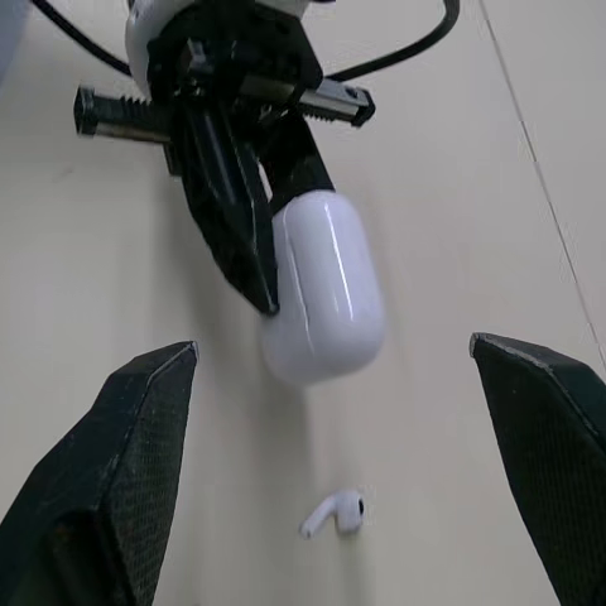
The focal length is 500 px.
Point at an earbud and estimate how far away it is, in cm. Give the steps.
Location: (344, 504)
Endpoints: (310, 516), (364, 509)
Apparent size = √((364 - 310)² + (516 - 509)²) = 54 px
True size ≈ 2.5 cm
Distance = focal length · true size / apparent size = 500 · 2.5 / 54 = 23.1 cm
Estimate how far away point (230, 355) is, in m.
0.243
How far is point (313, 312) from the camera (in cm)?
13.4
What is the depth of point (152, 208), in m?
0.266
